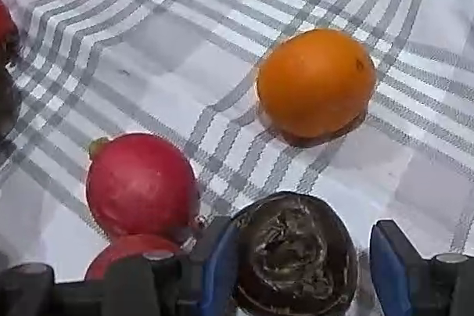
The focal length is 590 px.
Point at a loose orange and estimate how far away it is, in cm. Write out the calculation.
Position in the image: (315, 84)
Edges: (261, 111), (372, 61)
Apparent size = √((372 − 261)² + (111 − 61)²) = 122 px
Physical size ≈ 4.3 cm
Depth = focal length × physical size ÷ apparent size = 590 × 4.3 ÷ 122 = 20.8 cm
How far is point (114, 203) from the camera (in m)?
0.16
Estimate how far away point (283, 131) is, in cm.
21.0
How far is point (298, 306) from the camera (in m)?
0.14
